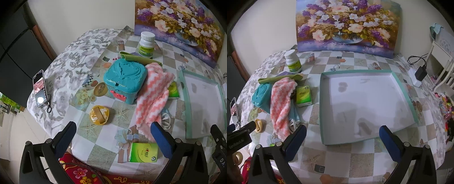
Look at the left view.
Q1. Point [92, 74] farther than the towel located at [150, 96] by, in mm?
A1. 105

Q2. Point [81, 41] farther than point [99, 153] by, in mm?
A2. 262

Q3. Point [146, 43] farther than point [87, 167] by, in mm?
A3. 81

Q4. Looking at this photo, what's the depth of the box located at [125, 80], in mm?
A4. 166

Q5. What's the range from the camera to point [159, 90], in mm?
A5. 179

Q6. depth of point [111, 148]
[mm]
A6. 188

